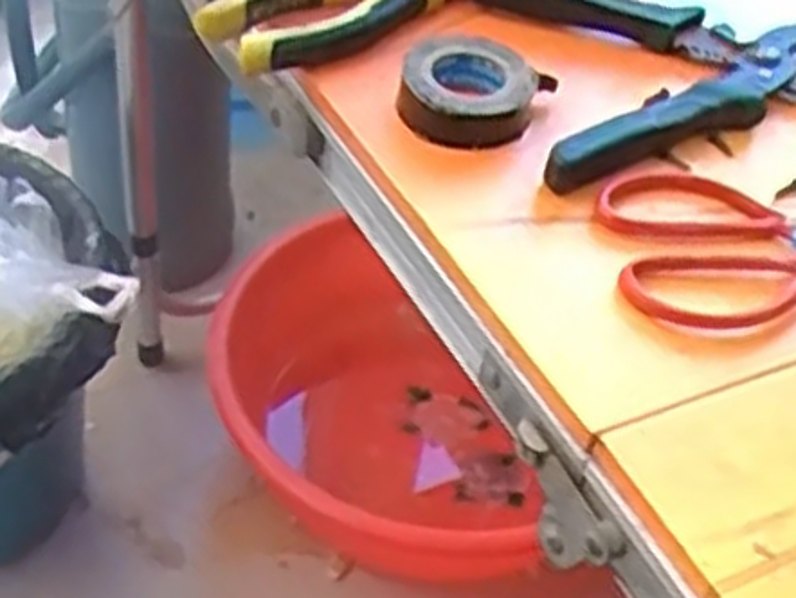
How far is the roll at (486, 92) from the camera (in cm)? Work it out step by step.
Endpoints: (399, 87), (556, 87)
Physical size ≈ 6.4 cm
Size in pixels = 556 - 399 = 157 px
Focal length ≈ 1210 px
Distance = focal length * physical size / size in pixels = 1210 * 6.4 / 157 = 49.3 cm
